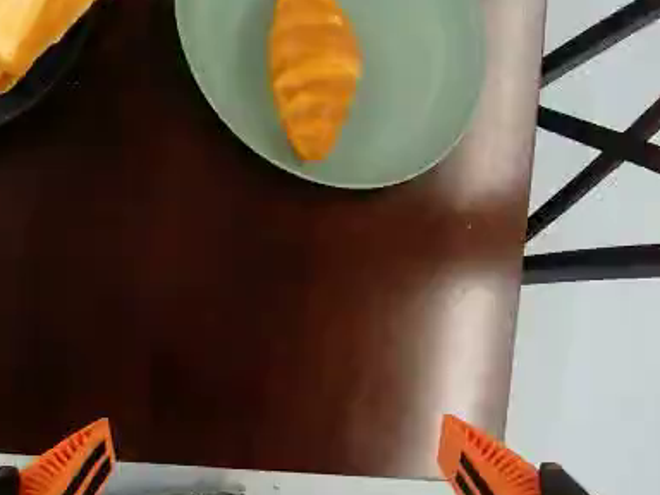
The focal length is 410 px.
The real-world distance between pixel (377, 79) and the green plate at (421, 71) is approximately 1.7 inches.
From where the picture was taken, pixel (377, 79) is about 14.5 inches away.
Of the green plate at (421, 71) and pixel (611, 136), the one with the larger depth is pixel (611, 136).
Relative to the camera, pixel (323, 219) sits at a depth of 13.3 inches.
